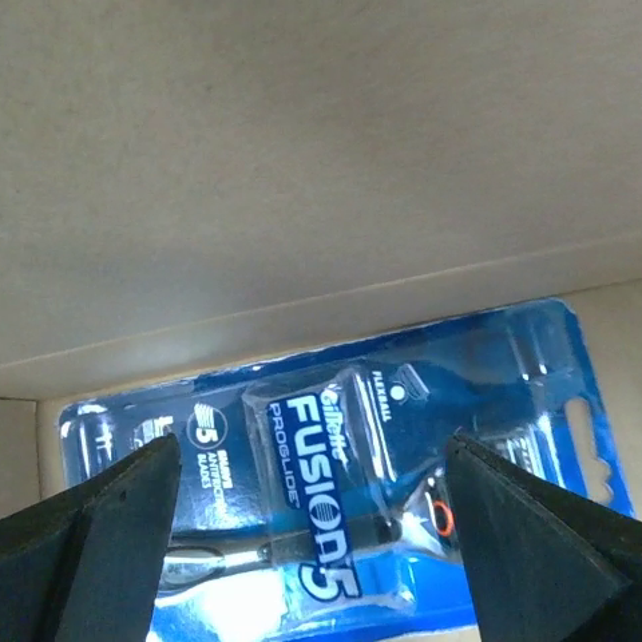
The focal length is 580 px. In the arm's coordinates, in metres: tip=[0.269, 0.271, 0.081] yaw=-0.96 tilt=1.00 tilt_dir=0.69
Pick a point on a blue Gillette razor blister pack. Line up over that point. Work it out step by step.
Blue Gillette razor blister pack: pixel (314, 547)
Spot straight below the gripper: (337, 434)
Offset right in the picture ≈ -0.008 m
Offset up in the picture ≈ -0.041 m
Picture right, in the arm's axes = (cos(yaw), sin(yaw)) = (cos(-0.96), sin(-0.96)) = (0.574, -0.819)
Picture up, in the arm's axes = (-sin(yaw), cos(yaw)) = (0.819, 0.574)
Move = offset right · picture right + offset up · picture up = -0.008 · (0.574, -0.819) + (-0.041) · (0.819, 0.574) = (-0.038, -0.017) m
New position = tip + move = (0.269, 0.271) + (-0.038, -0.017) = (0.231, 0.254) m
Length of the move = √((-0.038)² + (-0.017)²) = 0.042 m
Lined up before moving (within 0.02 m)? 0.042 ≥ 0.02, so no
